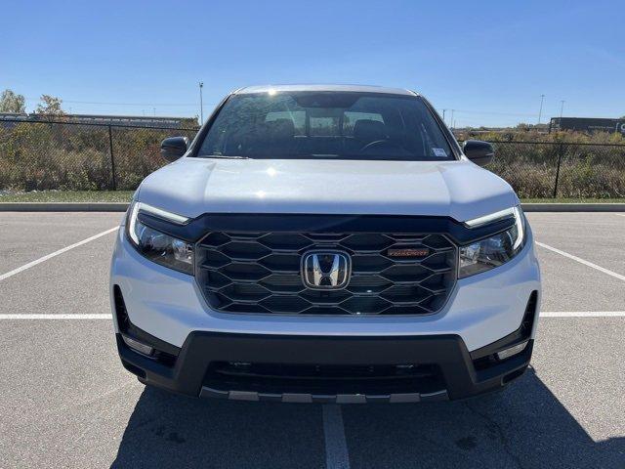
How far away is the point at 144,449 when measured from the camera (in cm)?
232

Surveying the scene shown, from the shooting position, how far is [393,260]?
203 centimetres

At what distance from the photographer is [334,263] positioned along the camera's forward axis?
1.99 m

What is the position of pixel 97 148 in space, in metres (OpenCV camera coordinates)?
(-6.40, -2.57, 14.46)

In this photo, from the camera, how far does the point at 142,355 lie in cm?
218

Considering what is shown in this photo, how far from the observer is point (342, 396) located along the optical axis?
1990 millimetres

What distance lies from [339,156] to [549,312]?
8.30 feet

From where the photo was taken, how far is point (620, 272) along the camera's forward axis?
5570 millimetres

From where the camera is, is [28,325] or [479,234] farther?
[28,325]

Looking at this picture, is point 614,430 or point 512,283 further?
point 614,430

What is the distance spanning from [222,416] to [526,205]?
970 cm

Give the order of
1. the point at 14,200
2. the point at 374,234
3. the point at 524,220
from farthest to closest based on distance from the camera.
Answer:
the point at 14,200, the point at 524,220, the point at 374,234

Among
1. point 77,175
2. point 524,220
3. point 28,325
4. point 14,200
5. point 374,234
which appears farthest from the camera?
point 77,175

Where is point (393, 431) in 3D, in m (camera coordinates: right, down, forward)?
(0.41, 1.00, 2.48)

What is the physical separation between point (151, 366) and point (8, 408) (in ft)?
3.74

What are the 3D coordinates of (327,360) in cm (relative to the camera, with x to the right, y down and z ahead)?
(6, 50, 196)

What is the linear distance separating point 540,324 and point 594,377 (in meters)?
0.89

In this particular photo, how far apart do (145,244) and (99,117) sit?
56049 mm

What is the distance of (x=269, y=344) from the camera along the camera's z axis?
1.94 meters

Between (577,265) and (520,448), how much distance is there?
414 centimetres

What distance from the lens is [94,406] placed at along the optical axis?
2672 mm

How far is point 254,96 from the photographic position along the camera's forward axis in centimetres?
371

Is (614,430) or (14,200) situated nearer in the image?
(614,430)
